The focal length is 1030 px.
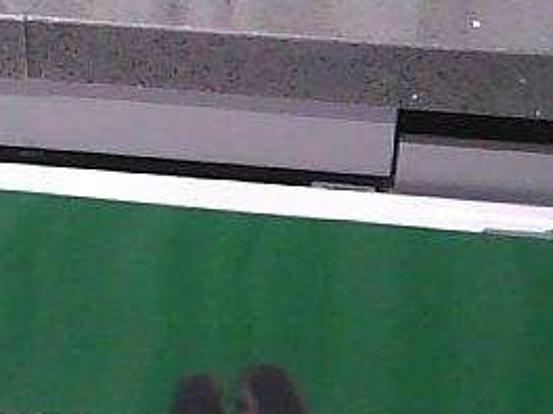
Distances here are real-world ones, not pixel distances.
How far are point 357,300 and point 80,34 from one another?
29.2 centimetres

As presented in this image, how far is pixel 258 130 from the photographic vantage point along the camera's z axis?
622 millimetres

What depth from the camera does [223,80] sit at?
1.964 ft

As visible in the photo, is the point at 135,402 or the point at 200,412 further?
the point at 135,402

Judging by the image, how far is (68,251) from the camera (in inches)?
15.66

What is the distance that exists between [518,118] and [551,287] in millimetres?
239

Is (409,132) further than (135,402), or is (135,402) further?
(409,132)

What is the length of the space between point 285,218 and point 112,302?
94mm

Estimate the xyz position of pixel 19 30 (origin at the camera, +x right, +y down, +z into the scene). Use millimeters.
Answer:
(-151, -104, 596)

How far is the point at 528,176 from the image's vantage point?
622 millimetres

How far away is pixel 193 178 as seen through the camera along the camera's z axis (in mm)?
637

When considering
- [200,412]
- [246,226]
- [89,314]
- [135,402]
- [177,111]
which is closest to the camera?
[200,412]

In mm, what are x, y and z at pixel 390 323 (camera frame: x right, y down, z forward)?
(40, 41, 366)

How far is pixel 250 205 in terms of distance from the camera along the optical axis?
602 millimetres

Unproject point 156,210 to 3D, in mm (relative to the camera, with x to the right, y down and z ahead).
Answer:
(-51, 1, 433)

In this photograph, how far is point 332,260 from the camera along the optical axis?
403 mm

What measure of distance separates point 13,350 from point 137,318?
4.4cm

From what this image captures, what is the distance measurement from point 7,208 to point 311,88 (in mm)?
224

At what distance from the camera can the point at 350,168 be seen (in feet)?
2.063

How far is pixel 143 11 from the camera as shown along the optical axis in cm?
61.7

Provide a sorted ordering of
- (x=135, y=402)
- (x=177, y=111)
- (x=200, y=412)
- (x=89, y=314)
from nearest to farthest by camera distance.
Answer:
1. (x=200, y=412)
2. (x=135, y=402)
3. (x=89, y=314)
4. (x=177, y=111)

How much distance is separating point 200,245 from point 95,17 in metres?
0.241
